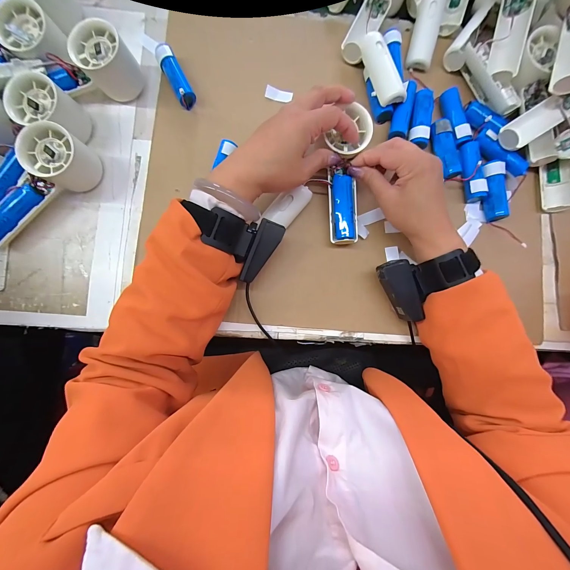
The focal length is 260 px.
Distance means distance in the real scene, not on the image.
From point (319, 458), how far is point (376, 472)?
1.83 inches

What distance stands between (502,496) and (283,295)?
248mm

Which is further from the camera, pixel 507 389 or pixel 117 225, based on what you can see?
pixel 117 225

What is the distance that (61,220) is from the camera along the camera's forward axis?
0.316 m

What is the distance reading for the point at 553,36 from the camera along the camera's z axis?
1.004ft

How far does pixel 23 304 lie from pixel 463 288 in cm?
48.3

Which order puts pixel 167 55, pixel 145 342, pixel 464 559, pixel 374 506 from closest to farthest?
1. pixel 464 559
2. pixel 374 506
3. pixel 145 342
4. pixel 167 55

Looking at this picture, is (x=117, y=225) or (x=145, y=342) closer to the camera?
(x=145, y=342)

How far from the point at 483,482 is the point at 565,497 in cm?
6.7

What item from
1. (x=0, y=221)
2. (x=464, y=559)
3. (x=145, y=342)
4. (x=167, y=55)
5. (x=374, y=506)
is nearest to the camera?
(x=464, y=559)

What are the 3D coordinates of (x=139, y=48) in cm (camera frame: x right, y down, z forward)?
(-19.0, -31.1, 34.5)

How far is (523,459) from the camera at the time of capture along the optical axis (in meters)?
0.223

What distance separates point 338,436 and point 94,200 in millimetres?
382

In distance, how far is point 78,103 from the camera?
316 millimetres

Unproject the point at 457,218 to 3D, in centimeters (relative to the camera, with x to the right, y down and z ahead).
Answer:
(22.4, -8.6, 34.1)

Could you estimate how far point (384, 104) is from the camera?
0.322m

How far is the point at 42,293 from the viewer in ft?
1.005

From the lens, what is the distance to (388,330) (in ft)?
1.051

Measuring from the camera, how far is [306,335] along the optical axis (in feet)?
1.050

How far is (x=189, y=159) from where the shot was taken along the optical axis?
33.6 cm

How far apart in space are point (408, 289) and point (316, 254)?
0.368ft

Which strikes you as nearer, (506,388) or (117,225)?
(506,388)

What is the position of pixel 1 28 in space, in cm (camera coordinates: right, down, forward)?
(-30.7, -27.8, 28.4)
